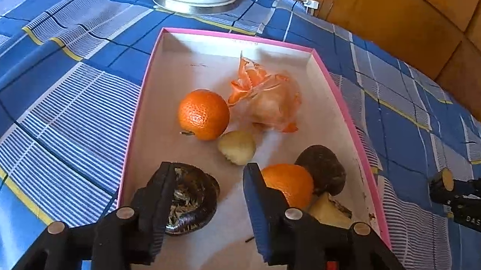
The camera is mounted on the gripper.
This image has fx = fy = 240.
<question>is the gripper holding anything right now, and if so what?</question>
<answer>nothing, it looks empty</answer>
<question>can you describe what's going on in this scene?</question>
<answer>a shallow white box with a pink rim sits on a blue plaid cloth, with some orange fruit and other roundish items inside, including a shiny dark brown one. there's also a crumpled clear bag with something orange in it. two black gripper fingers reach in from the bottom of the view.</answer>
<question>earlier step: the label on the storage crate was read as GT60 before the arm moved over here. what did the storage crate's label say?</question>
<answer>it said GT60</answer>
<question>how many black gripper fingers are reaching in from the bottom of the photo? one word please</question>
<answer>two</answer>
<question>Could a parallel gripper set to 4 centimeters close around the object at pixel (237,147)? Answer in JSON.</question>
<answer>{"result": true}</answer>
